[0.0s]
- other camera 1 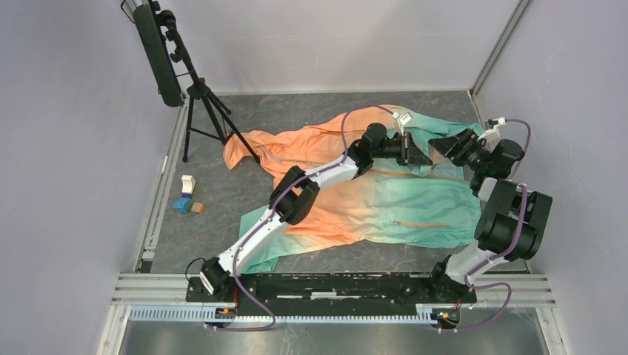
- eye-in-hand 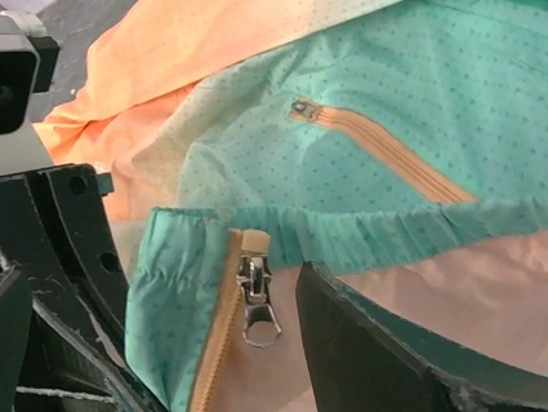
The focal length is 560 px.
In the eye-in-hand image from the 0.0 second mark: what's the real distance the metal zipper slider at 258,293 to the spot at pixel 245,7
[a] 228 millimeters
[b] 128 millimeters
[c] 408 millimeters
[a] 228 millimeters
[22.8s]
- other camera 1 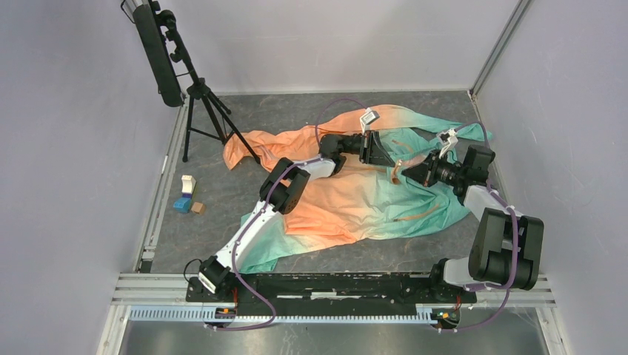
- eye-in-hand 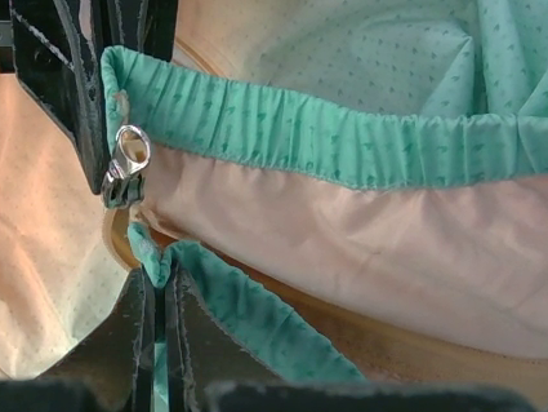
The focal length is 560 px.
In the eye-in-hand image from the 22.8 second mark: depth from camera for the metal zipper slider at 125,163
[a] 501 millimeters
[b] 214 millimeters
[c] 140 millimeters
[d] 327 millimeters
[c] 140 millimeters
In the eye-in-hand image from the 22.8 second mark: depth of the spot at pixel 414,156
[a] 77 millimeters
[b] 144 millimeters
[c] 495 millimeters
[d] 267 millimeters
[b] 144 millimeters
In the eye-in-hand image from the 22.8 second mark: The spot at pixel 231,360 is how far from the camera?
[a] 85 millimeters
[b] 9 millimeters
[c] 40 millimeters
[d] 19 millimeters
[a] 85 millimeters
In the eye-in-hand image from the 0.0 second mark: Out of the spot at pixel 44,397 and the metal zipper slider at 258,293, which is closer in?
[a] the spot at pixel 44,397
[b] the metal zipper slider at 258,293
[b] the metal zipper slider at 258,293
